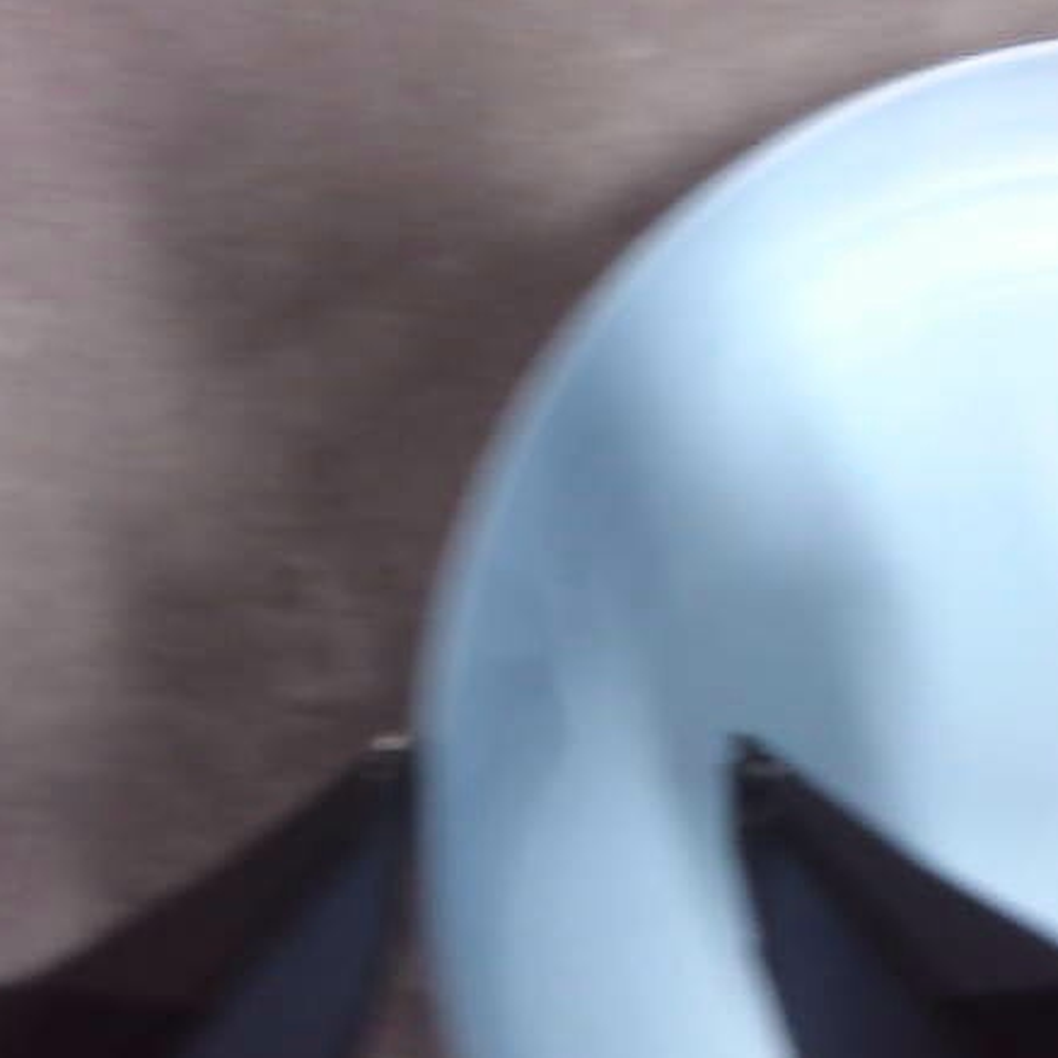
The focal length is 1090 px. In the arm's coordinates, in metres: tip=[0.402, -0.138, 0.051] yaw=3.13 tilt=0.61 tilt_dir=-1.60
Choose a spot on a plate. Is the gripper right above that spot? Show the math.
Plate: at (916, 472)
Going straight down, the gripper lands at: (577, 822)
Offset right in the image ≈ 0.056 m
Offset up in the image ≈ 0.055 m
Image right, in the arm's axes = (cos(yaw), sin(yaw)) = (cos(3.13), sin(3.13)) = (-1.000, 0.012)
Image up, in the arm's axes = (-sin(yaw), cos(yaw)) = (-0.012, -1.000)
Move = offset right × image right + offset up × image up = 0.056 × (-1.000, 0.012) + 0.055 × (-0.012, -1.000) = (-0.057, -0.054) m
New position = tip + move = (0.402, -0.138) + (-0.057, -0.054) = (0.345, -0.192) m
Length of the move = √((-0.057)² + (-0.054)²) = 0.079 m
Lined up (within 0.02 m)? 0.079 ≥ 0.02, so no
